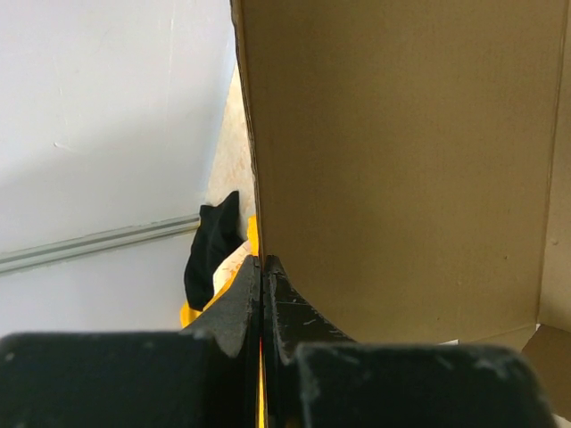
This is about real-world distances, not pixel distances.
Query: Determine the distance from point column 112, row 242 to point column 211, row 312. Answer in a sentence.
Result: Going straight from point column 112, row 242 to point column 211, row 312 covers 767 millimetres.
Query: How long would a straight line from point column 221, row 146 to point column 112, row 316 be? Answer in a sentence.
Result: Between point column 221, row 146 and point column 112, row 316, the distance is 378 millimetres.
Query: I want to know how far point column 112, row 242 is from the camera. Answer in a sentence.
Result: Along the camera's viewing axis, point column 112, row 242 is 776 millimetres out.
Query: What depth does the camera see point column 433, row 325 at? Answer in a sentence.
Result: The camera sees point column 433, row 325 at a depth of 230 millimetres.
